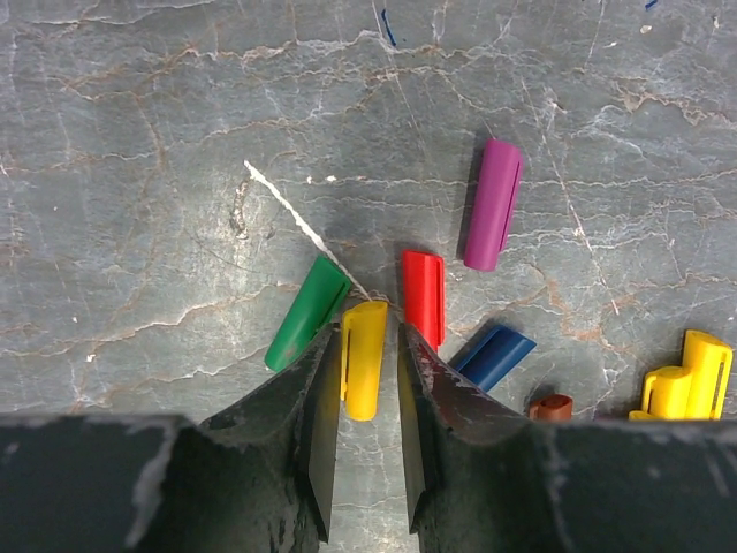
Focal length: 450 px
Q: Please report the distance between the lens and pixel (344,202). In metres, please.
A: roughly 0.150 m
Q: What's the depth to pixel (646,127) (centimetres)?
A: roughly 15.3 cm
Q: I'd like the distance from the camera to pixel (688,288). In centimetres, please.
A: roughly 16.8 cm
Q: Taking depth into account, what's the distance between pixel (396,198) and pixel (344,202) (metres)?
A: roughly 0.017 m
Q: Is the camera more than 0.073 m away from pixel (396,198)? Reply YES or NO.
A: YES
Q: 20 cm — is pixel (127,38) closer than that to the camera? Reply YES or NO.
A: YES
